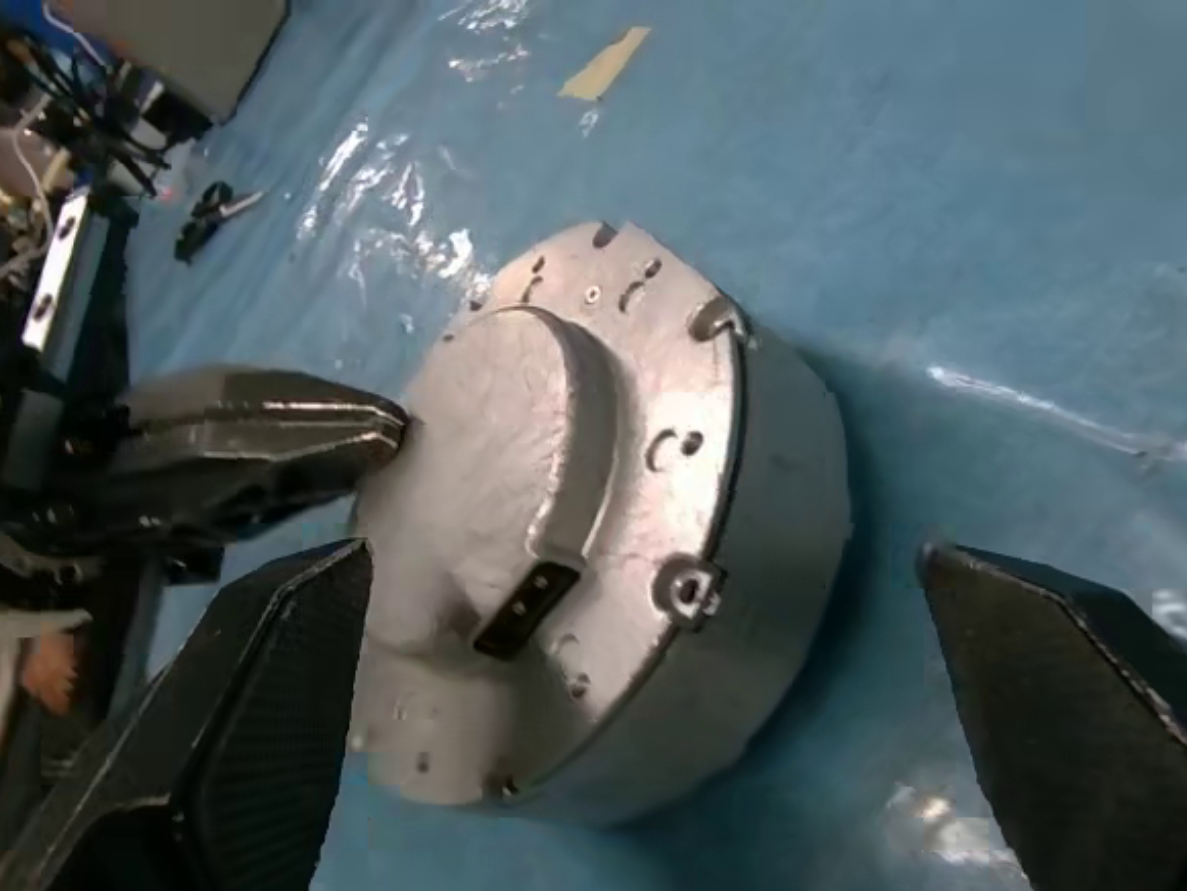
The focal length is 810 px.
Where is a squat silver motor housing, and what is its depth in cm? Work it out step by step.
Location: (607, 522)
Edges: (472, 805), (718, 291)
Size in the image = sqrt((718 - 472)^2 + (805 - 291)^2) = 570 px
Actual size ≈ 7.7 cm
Depth = focal length * actual size / size in the image = 810 * 7.7 / 570 = 10.9 cm
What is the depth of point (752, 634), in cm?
9.9
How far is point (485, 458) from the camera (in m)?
0.120
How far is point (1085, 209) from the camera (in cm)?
11.8
